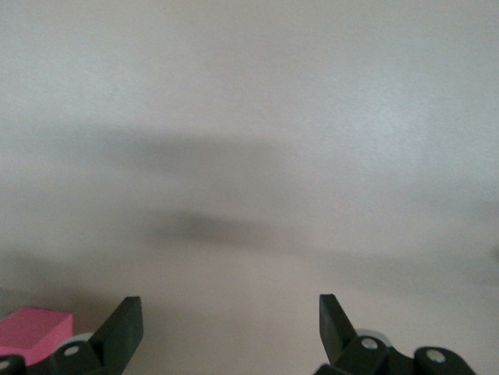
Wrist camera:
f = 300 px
How far is the red-pink block laterally from where the fingertips are, in inches? Reply in plain English.
Estimate: 8.1 inches left.
how far do I still have to push forward to be even with the red-pink block
(in inches) Reply in plain English.
About 4.9 inches, forward only.
